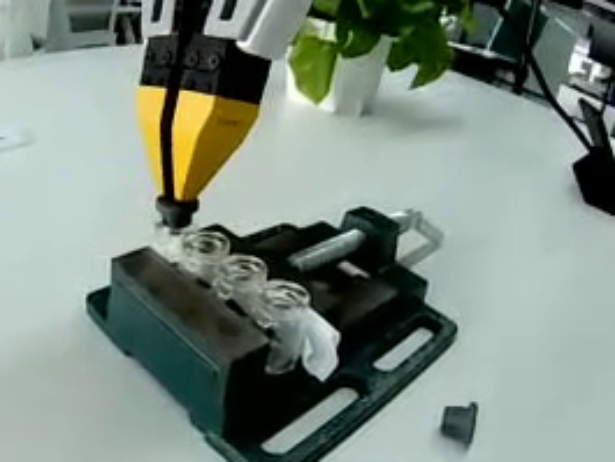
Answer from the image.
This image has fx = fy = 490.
The scene depth at the spot at pixel 516,119 is 1119 mm.
As far as I can tell, the spot at pixel 63,12 is 1079 mm from the camera.
The camera sees the spot at pixel 337,277 at a depth of 250 mm.
